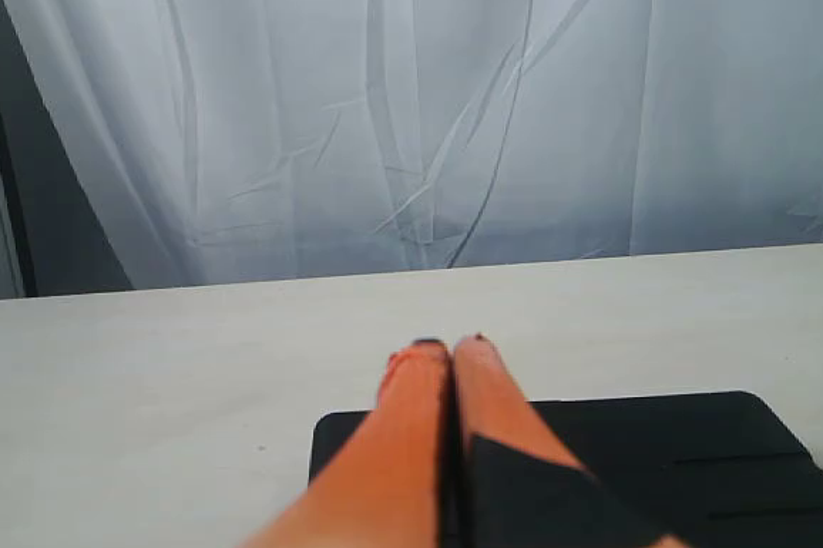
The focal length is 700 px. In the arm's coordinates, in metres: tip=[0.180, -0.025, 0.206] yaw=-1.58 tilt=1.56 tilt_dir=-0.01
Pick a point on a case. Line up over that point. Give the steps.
Case: pixel (701, 464)
Spot straight below the gripper: below the picture
Gap right in the picture ≈ 0.154 m
Gap up in the picture ≈ 0.212 m
Picture right, in the arm's axes = (cos(yaw), sin(yaw)) = (cos(-1.58), sin(-1.58)) = (-0.009, -1.000)
Picture up, in the arm's axes = (-sin(yaw), cos(yaw)) = (1.000, -0.009)
Move = gap right · picture right + gap up · picture up = 0.154 · (-0.009, -1.000) + 0.212 · (1.000, -0.009) = (0.211, -0.156) m
Goal = tip + move = (0.180, -0.025) + (0.211, -0.156) = (0.391, -0.181) m
Distance to move = √(0.211² + (-0.156)²) = 0.262 m
Already lined up (within 0.02 m)? 0.262 ≥ 0.02, so no
